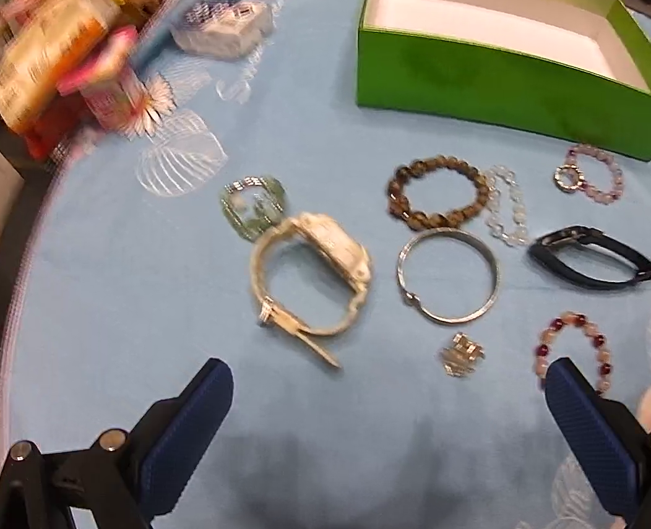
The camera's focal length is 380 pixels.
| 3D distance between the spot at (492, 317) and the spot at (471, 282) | 1 in |
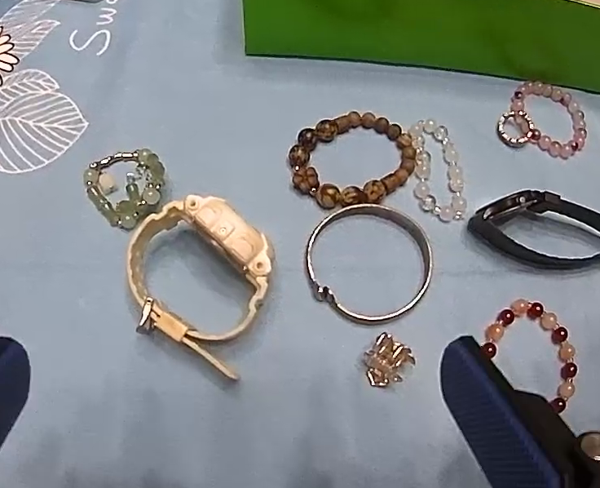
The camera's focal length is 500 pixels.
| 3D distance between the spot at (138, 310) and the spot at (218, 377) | 2 in |
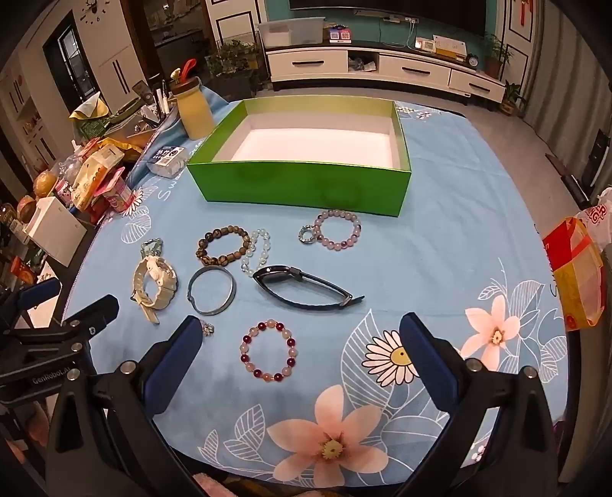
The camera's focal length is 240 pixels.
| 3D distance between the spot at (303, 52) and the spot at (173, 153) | 62 in |
